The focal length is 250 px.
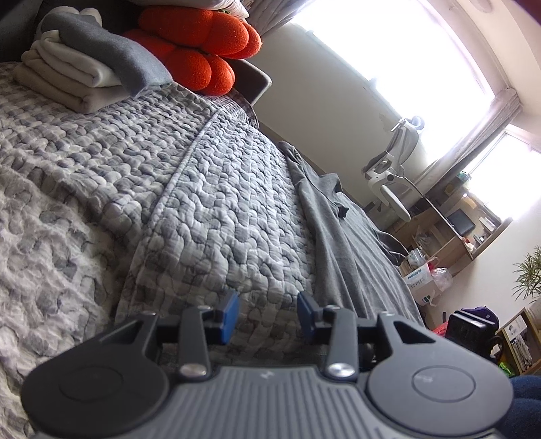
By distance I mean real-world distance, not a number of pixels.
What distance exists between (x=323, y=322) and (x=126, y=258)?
172mm

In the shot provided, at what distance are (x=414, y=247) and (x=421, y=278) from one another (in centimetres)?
65.1

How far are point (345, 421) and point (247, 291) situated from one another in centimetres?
19.6

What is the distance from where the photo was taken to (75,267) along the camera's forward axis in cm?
14.8

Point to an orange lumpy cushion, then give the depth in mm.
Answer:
(200, 44), 469 mm

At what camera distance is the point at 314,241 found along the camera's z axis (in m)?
0.363

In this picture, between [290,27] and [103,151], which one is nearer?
[103,151]

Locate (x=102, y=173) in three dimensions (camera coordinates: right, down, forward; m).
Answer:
(-0.158, -0.062, 0.200)

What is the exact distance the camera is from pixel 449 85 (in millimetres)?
1798

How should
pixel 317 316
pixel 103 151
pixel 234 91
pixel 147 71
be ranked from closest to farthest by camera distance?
pixel 317 316 → pixel 103 151 → pixel 147 71 → pixel 234 91

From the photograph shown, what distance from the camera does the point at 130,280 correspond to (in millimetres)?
185

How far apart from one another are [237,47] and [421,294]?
6.721ft

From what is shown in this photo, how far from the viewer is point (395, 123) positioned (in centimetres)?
212.7

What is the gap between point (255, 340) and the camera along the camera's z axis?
238 mm

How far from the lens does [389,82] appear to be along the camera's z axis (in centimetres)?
191.9

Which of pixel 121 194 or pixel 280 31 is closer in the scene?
pixel 121 194

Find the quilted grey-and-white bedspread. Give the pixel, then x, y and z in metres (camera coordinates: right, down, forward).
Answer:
[142,176], at (-0.131, -0.065, 0.239)

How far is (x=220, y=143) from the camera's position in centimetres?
39.2

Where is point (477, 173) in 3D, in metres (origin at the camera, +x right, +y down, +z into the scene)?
(2.477, -0.761, 2.114)
